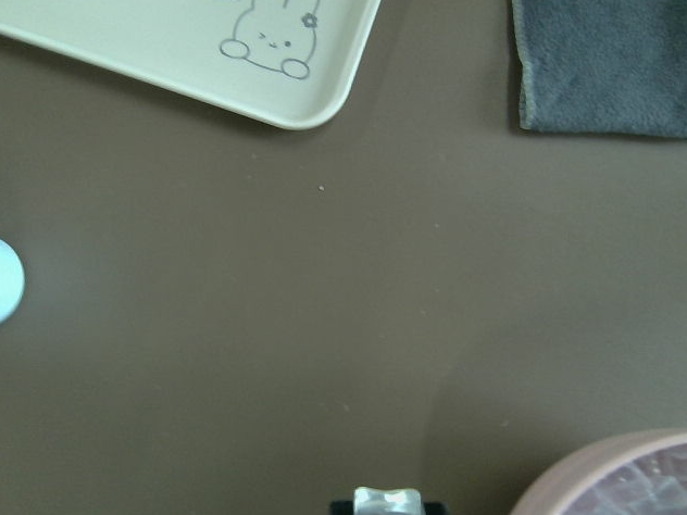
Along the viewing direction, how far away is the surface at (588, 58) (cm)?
I'd estimate 31.0 cm.
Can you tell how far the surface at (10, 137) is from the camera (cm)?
About 32.2 cm from the camera.
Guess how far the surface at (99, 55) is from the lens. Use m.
Its depth is about 0.324 m.
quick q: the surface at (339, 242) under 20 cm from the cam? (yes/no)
No
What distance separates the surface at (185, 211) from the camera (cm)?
31.5 cm or so.
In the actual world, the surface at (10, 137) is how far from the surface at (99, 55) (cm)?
Somewhere around 7.8 cm.
